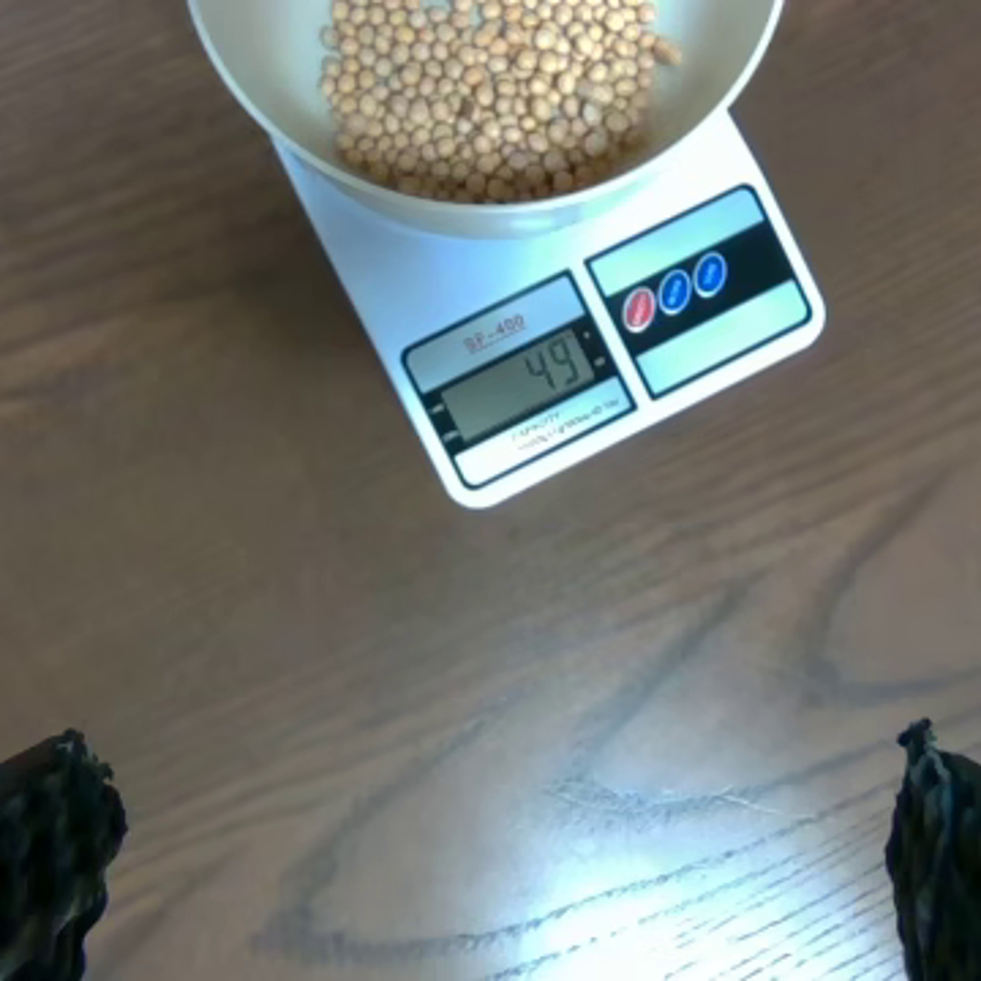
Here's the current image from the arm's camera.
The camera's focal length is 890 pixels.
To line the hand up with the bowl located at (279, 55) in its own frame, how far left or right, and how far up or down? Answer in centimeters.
left: 7.4cm, then up: 7.3cm
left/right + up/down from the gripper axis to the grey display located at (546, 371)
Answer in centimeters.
right: 1.1cm, then down: 2.8cm
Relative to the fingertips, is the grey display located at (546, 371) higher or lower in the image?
higher
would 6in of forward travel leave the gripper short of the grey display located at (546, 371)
yes
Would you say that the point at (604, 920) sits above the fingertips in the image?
no
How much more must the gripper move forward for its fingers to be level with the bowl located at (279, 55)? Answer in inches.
about 9.4in
